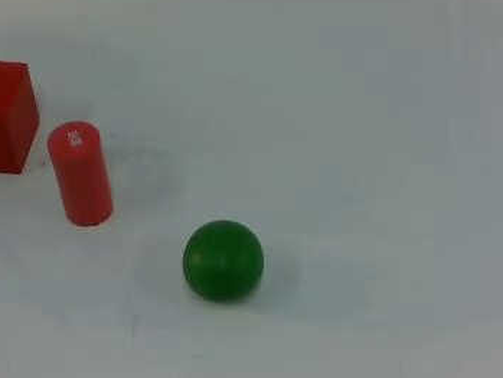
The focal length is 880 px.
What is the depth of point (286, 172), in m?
0.53
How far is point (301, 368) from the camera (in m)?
0.44
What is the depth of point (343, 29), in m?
0.61
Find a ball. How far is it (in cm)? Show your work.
Pixel: (224, 254)
Edges: (183, 260), (263, 260)
Size in pixels = 263 - 183 = 80 px
True size ~ 4.1 cm
Distance = focal length * true size / size in pixels = 880 * 4.1 / 80 = 45.1 cm
